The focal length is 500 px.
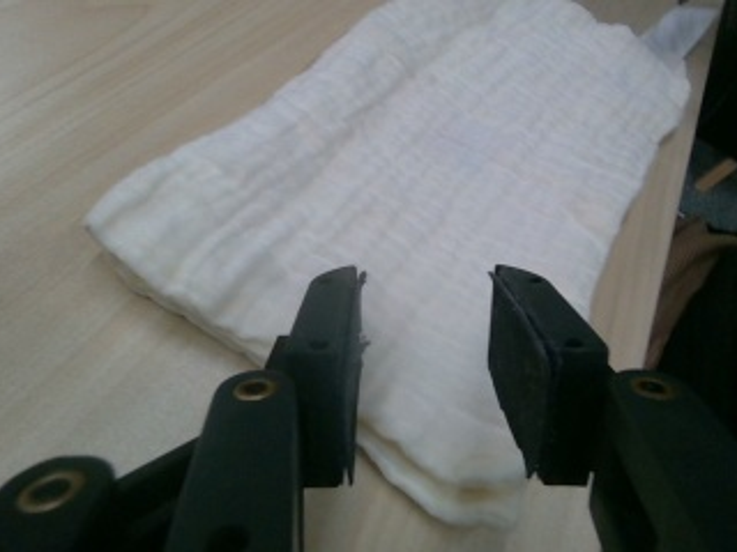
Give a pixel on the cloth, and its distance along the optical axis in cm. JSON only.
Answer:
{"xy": [408, 208], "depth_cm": 18.0}

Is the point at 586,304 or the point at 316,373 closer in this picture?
the point at 316,373

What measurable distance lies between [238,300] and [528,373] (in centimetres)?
8.5

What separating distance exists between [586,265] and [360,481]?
0.387 feet

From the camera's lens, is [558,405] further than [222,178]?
No

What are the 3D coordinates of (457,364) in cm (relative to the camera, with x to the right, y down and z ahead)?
(2.7, 2.8, 15.5)

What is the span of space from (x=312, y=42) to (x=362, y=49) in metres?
0.035

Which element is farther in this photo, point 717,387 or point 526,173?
point 717,387

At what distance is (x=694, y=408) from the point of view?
0.064m

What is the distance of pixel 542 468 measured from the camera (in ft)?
0.256

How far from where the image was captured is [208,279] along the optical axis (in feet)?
0.450

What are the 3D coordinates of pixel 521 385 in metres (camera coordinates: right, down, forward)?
(0.027, 0.019, 0.086)

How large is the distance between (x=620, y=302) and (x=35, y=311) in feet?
0.632

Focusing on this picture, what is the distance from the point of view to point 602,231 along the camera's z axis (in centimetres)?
20.2

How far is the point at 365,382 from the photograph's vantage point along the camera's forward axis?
0.471 ft

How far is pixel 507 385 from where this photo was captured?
93 mm

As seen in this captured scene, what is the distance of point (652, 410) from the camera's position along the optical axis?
64mm

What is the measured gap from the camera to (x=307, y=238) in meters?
0.158
